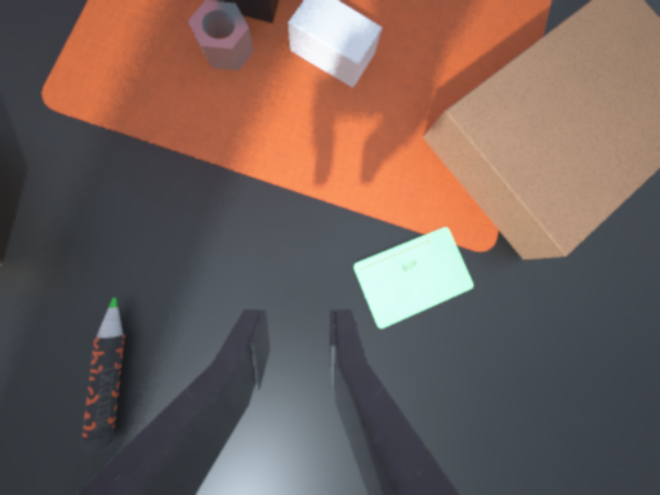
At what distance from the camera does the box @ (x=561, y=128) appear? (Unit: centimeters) around 18.6 cm
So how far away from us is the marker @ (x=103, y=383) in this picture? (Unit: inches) around 6.5 in
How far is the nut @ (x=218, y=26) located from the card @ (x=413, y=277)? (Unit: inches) around 10.1 in
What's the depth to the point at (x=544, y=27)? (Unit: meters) around 0.239 m
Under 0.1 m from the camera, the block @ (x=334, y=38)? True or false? false
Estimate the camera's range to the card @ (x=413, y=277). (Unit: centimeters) around 20.2 cm
